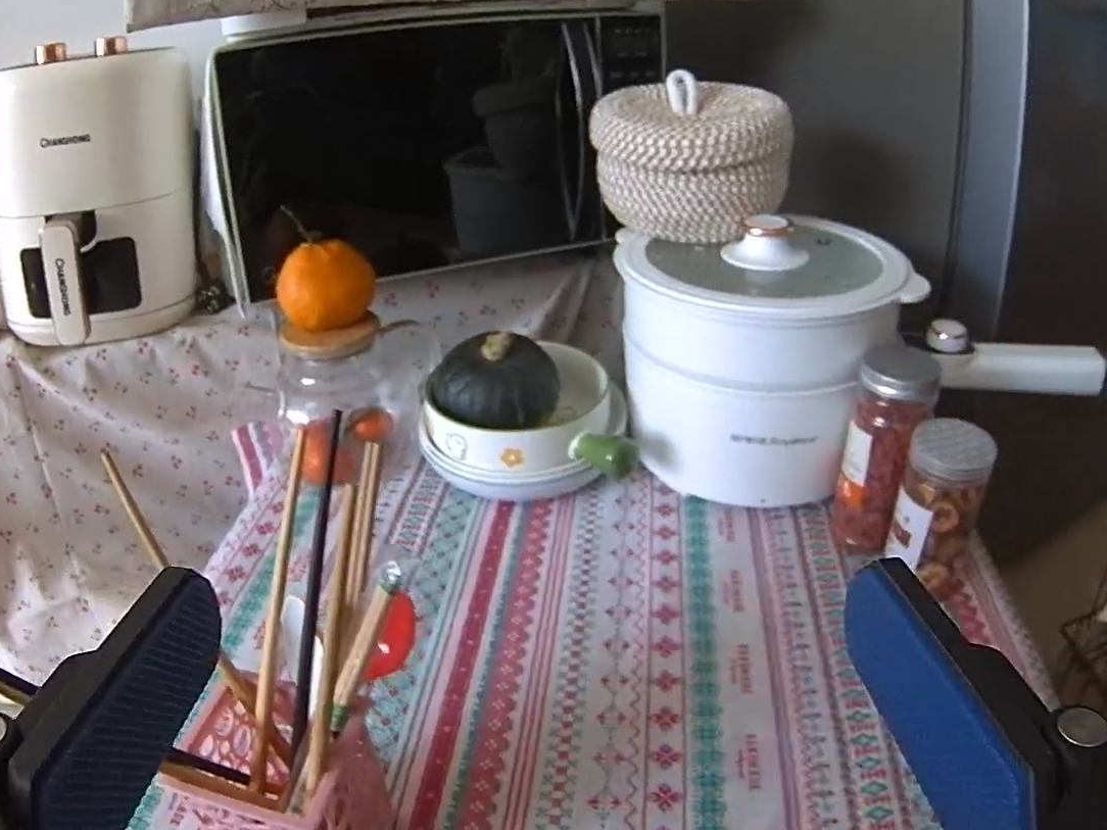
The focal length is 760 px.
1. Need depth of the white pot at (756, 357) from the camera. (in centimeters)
50.3 cm.
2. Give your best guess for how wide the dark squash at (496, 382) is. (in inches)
3.1 in.
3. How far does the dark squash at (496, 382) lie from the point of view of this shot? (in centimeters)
58.7 cm.
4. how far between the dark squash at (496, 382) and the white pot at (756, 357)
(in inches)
7.9 in.
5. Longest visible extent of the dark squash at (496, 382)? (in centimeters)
11.1 cm.
